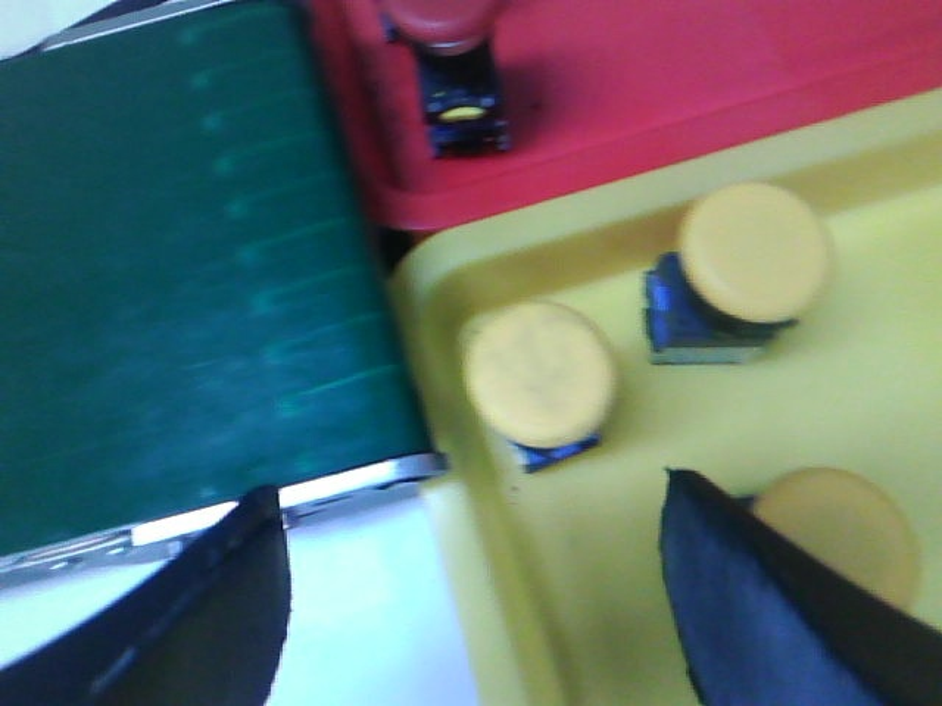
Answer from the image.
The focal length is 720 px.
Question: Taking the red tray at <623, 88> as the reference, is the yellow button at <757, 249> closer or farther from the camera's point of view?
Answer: closer

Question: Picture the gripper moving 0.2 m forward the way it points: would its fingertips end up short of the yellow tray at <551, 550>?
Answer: No

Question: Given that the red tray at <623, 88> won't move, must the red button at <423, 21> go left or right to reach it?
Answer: right

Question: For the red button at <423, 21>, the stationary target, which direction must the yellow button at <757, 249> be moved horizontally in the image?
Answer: left

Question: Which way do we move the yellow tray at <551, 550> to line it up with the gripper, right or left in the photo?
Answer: left

